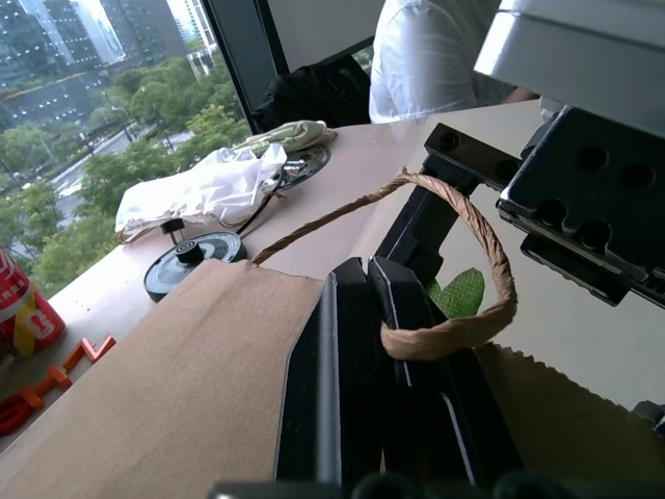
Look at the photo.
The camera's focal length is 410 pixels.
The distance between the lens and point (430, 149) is 0.120 meters.
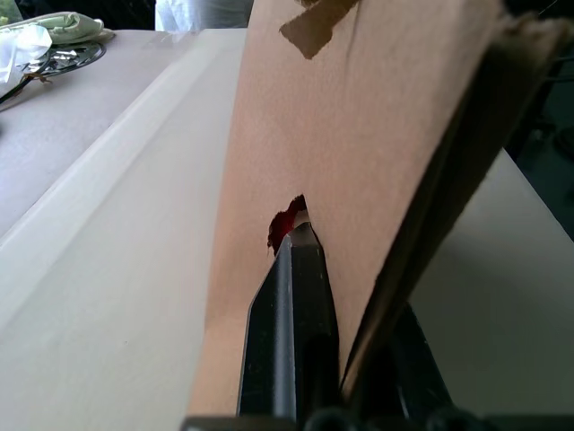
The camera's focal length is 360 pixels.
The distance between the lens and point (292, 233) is 0.084 meters.
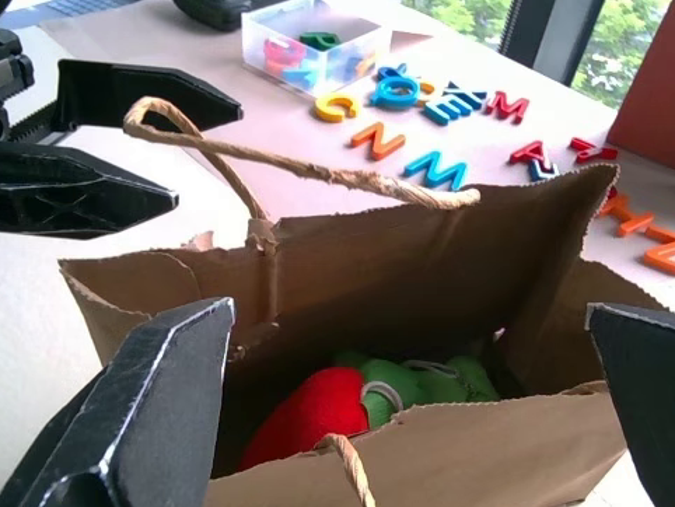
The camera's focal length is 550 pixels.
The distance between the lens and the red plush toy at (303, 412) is 0.217 meters.
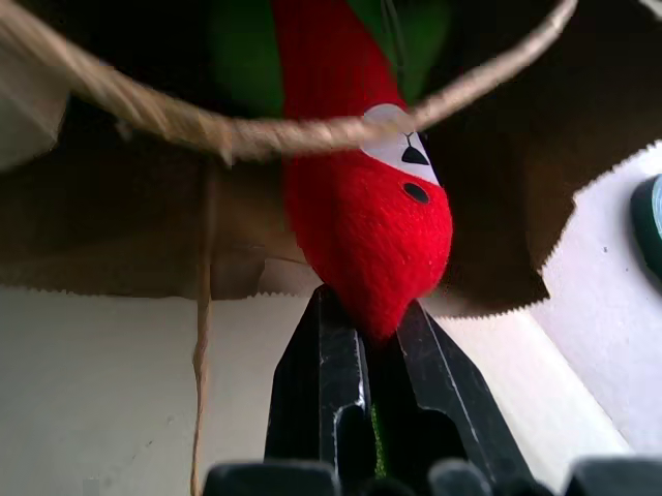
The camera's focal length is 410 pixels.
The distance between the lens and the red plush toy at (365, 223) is 0.071 meters.
